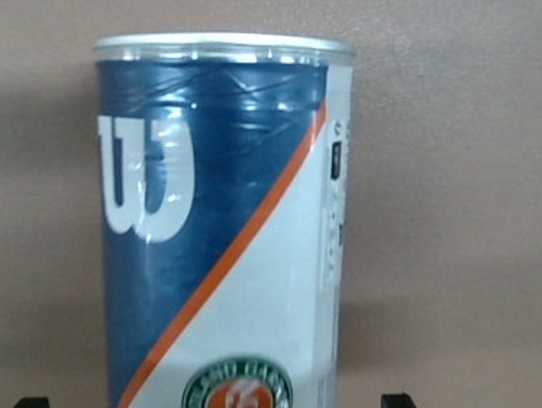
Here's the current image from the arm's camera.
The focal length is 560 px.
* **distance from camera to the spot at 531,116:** 20 cm.
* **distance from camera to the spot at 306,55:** 13 cm.
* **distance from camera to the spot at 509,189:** 21 cm.
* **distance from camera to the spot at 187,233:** 13 cm.
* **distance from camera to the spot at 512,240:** 21 cm.
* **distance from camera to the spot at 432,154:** 21 cm.
